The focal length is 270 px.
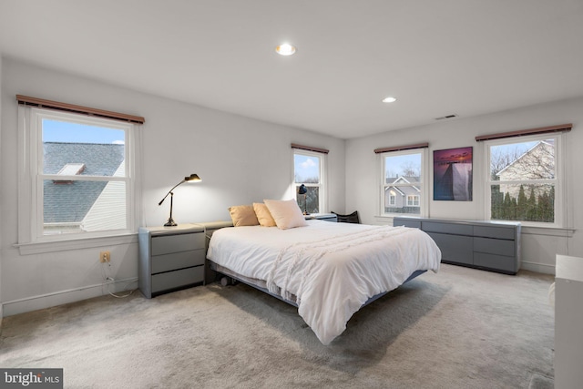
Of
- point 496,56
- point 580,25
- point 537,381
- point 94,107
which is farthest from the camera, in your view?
point 94,107

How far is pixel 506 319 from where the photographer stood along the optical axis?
8.13ft

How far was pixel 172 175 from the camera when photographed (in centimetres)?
363

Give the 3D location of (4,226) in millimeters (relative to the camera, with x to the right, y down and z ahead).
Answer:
(-2729, 303, 2537)

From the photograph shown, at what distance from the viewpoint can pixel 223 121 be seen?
418cm

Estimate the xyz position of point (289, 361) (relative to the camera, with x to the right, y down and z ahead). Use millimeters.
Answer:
(-16, 1179, 1890)

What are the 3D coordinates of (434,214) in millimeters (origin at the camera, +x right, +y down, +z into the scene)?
(2674, 376, 5012)

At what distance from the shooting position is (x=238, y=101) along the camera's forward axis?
12.3ft

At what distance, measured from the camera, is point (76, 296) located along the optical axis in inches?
115

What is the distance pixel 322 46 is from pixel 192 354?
270cm

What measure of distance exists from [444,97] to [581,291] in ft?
9.88

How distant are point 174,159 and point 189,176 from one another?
11.6 inches

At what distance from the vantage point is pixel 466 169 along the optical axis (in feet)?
15.1

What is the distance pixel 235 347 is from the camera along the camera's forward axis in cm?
206

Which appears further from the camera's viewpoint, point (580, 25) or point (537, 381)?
point (580, 25)

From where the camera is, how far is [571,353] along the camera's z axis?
49.8 inches

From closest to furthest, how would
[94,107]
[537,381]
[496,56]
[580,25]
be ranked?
[537,381] → [580,25] → [496,56] → [94,107]

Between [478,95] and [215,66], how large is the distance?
333 cm

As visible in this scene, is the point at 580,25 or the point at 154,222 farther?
the point at 154,222

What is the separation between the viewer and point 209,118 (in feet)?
13.1

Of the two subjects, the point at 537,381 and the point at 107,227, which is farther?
the point at 107,227

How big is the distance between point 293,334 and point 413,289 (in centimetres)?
179

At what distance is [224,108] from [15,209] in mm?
2648
